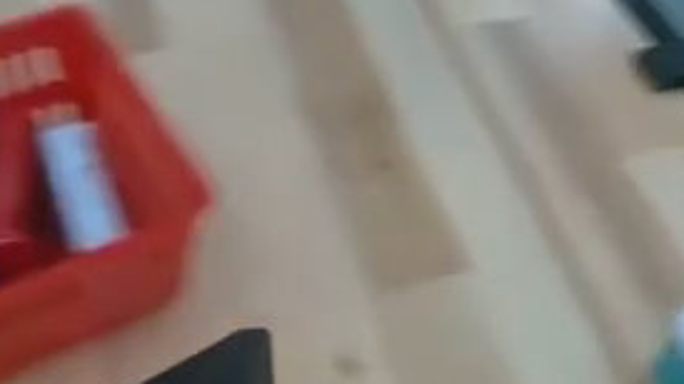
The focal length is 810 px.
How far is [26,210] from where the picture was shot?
0.916 feet

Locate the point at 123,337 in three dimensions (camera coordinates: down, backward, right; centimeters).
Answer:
(5.0, -28.6, -7.4)

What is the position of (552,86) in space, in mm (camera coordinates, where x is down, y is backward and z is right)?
(-50, -375, 100)

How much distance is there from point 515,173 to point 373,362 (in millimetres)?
109

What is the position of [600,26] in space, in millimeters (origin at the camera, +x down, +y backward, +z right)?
(-86, -406, 133)

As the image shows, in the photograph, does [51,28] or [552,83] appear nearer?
[51,28]

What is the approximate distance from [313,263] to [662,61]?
204 millimetres

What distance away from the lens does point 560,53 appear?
390 mm

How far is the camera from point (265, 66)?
1.242ft

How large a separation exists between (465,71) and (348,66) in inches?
2.17

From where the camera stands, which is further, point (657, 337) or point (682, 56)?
point (682, 56)

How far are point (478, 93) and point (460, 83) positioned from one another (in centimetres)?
1.0

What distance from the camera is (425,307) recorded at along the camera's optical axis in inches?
11.64

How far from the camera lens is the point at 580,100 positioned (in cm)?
36.9

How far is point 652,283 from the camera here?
30.3 cm

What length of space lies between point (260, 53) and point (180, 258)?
145 millimetres

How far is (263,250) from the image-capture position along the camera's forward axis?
0.311 meters

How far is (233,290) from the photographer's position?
299 millimetres

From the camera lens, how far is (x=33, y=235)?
280 mm

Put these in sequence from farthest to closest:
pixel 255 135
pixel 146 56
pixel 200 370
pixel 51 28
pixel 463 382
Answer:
pixel 146 56 → pixel 255 135 → pixel 51 28 → pixel 463 382 → pixel 200 370

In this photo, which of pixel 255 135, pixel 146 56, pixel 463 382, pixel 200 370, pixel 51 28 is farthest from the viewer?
pixel 146 56

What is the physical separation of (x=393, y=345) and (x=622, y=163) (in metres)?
0.137

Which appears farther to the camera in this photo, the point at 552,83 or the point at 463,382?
the point at 552,83
